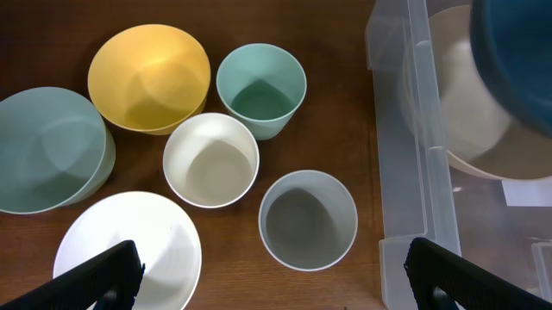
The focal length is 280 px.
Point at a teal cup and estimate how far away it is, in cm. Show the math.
Location: (56, 140)
Opposite edges: (57, 88), (57, 206)
Size in pixels = 206 - 88 = 118 px
Actual size: about 11.6 cm
Distance = focal length * actual size / size in pixels = 280 * 11.6 / 118 = 27.5 cm
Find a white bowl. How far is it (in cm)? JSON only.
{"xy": [136, 216], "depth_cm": 26.9}
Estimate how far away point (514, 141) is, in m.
0.306
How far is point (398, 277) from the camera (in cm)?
27.9
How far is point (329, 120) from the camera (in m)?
0.329
